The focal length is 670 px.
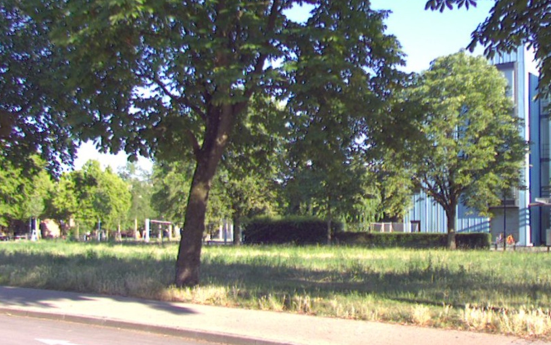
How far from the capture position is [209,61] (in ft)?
36.4

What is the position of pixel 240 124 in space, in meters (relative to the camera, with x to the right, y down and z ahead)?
(-0.75, -1.03, 15.02)

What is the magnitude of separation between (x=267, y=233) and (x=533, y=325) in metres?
45.4

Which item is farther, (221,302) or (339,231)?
(339,231)

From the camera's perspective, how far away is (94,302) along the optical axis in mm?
12100

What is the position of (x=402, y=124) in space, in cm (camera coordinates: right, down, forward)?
(237, -86, 1244)

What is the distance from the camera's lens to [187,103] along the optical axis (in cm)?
1453

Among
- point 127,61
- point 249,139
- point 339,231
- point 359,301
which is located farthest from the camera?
point 339,231

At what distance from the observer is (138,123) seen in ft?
42.7

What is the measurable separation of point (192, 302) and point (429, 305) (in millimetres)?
4042

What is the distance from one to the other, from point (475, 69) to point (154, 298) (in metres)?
28.2

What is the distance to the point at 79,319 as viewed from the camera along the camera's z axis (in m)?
9.97

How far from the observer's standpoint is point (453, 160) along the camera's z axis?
34.5 meters

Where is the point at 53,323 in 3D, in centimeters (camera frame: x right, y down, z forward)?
(-328, 217, 1001)

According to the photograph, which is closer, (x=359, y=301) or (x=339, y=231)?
(x=359, y=301)

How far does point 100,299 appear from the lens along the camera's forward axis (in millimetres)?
12718

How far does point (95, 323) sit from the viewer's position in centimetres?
977

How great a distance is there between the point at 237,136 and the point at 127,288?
13.1 ft

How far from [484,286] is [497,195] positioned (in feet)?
73.7

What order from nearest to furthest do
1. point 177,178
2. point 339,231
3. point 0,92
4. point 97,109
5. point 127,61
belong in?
point 97,109, point 127,61, point 0,92, point 177,178, point 339,231

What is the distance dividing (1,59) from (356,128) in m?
10.9

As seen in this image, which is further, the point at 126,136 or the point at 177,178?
the point at 177,178

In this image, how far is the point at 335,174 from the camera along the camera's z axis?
1375 centimetres
